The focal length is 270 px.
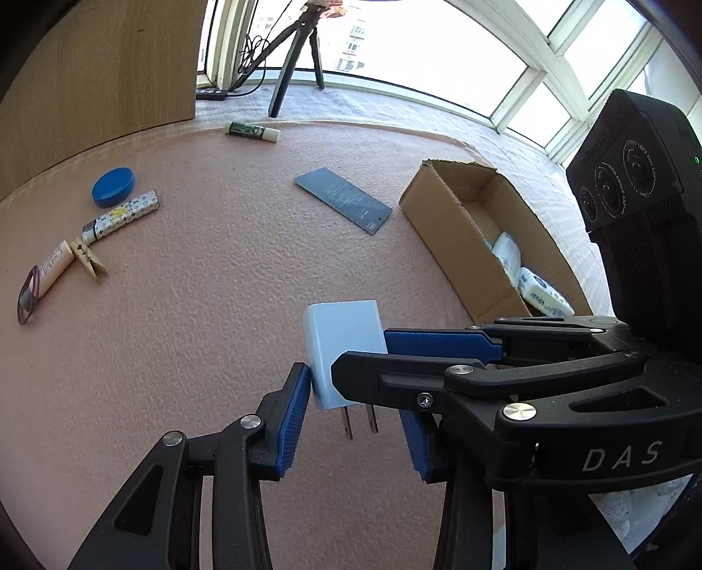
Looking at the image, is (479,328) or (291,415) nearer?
(291,415)

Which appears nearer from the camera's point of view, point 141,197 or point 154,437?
point 154,437

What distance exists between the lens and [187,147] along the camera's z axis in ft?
0.756

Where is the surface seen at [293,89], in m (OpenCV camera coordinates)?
(-0.109, -0.387, 0.378)

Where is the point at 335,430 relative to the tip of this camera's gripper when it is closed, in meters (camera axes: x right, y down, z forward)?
(-0.011, 0.051, 0.031)

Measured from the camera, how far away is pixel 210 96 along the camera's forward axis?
0.291m

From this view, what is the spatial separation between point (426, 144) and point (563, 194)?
778mm

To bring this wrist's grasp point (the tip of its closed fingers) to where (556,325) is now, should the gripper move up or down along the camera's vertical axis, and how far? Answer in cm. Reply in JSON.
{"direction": "up", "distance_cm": 2.2}

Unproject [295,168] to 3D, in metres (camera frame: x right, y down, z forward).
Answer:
(-0.062, -0.142, 0.263)

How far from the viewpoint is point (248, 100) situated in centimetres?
31.9

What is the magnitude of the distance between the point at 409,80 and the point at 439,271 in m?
0.595

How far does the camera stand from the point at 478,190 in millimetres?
339

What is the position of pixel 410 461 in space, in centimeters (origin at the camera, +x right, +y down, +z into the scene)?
(4.2, 11.7, 16.6)

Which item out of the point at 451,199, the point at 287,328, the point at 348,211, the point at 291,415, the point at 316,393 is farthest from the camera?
the point at 348,211

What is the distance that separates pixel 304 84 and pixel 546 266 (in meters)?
0.530

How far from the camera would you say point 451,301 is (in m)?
0.248

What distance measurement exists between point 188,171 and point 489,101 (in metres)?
0.959

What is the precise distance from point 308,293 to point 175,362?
0.109 m

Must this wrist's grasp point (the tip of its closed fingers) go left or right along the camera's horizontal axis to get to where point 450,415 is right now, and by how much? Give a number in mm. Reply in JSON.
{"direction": "right", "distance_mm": 26}

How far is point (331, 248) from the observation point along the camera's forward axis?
8.98 inches

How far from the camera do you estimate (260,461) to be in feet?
0.202

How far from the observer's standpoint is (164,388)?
13.5 cm

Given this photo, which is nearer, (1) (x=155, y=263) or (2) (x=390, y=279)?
(1) (x=155, y=263)

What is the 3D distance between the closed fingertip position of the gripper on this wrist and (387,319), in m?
0.090

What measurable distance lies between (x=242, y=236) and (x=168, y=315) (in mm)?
88

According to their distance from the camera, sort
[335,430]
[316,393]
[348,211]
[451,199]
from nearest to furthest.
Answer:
[316,393] < [335,430] < [451,199] < [348,211]

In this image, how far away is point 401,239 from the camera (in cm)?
26.3
